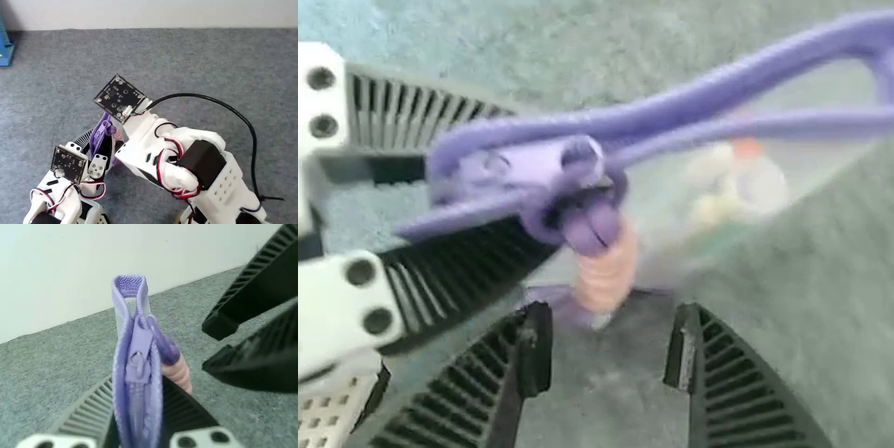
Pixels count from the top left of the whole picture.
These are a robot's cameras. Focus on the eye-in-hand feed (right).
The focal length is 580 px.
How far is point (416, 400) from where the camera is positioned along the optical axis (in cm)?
9.8

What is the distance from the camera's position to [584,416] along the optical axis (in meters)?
0.308

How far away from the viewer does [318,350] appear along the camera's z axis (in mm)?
112

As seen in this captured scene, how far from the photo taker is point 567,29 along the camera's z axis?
1.206 feet

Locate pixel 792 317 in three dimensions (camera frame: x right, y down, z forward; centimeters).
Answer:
(11.0, 5.2, 32.5)

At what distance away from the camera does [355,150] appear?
128 mm

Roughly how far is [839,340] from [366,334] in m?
0.277

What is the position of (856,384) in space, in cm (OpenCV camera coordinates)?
(14.3, 8.7, 31.7)

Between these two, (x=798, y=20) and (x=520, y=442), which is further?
(x=798, y=20)

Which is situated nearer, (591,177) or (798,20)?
(591,177)

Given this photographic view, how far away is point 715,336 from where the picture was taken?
0.402ft

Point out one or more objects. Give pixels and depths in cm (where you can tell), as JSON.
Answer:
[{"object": "pouch", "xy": [796, 155]}, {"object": "stationery", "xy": [730, 190]}, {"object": "slider", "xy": [564, 166], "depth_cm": 11.8}]

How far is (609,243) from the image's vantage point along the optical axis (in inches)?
5.07

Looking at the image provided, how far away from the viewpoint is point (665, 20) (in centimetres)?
37.2

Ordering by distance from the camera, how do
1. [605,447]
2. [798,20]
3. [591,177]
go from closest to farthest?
[591,177], [605,447], [798,20]

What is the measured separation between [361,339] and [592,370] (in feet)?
0.689

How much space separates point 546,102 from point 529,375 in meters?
0.262

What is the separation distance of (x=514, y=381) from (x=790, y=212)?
26.8 cm
